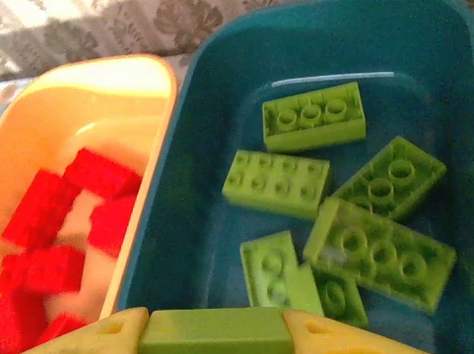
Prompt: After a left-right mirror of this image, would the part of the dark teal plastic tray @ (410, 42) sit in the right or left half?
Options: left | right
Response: left

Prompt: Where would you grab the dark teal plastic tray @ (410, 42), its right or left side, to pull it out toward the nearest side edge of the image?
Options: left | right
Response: right

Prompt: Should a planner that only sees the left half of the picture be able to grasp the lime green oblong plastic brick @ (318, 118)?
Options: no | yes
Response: no

